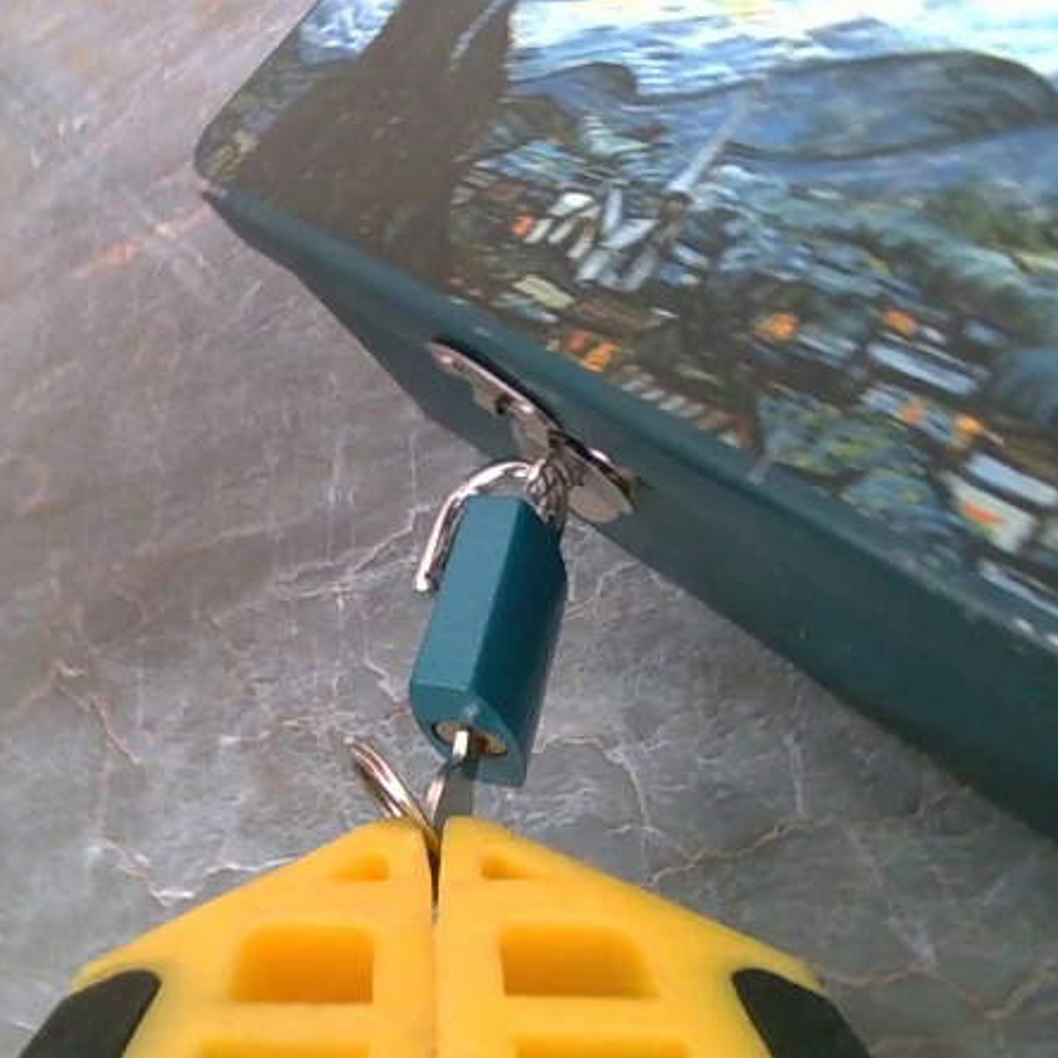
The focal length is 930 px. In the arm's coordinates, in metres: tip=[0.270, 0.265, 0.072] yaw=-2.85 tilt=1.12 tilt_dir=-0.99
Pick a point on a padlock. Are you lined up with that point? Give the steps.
Padlock: pixel (484, 632)
Going straight down, the gripper lands at: (648, 949)
Offset right in the picture: about 0.005 m (measured parallel to the ground, though from here the point appears left of the landing spot)
Offset up in the picture: about 0.025 m
Picture right, in the arm's axes = (cos(yaw), sin(yaw)) = (cos(-2.85), sin(-2.85)) = (-0.958, -0.287)
Picture up, in the arm's axes = (-sin(yaw), cos(yaw)) = (0.287, -0.958)
Move = offset right * picture right + offset up * picture up = 0.005 * (-0.958, -0.287) + 0.025 * (0.287, -0.958) = (0.002, -0.025) m
New position = tip + move = (0.270, 0.265) + (0.002, -0.025) = (0.272, 0.240) m
Length of the move = sqrt(0.002^2 + (-0.025)^2) = 0.025 m
Lined up (within 0.02 m)? 0.025 >= 0.02, so no
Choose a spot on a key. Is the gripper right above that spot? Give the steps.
Key: pixel (449, 787)
Going straight down, the gripper lands at: (648, 949)
Offset right in the picture: about 0.000 m
Offset up in the picture: about 0.008 m
Picture right, in the arm's axes = (cos(yaw), sin(yaw)) = (cos(-2.85), sin(-2.85)) = (-0.958, -0.287)
Picture up, in the arm's axes = (-sin(yaw), cos(yaw)) = (0.287, -0.958)
Move = offset right * picture right + offset up * picture up = 0.000 * (-0.958, -0.287) + 0.008 * (0.287, -0.958) = (0.002, -0.008) m
New position = tip + move = (0.270, 0.265) + (0.002, -0.008) = (0.272, 0.257) m
Length of the move = sqrt(0.002^2 + (-0.008)^2) = 0.008 m
Lined up (within 0.02 m)? 0.008 < 0.02, so yes
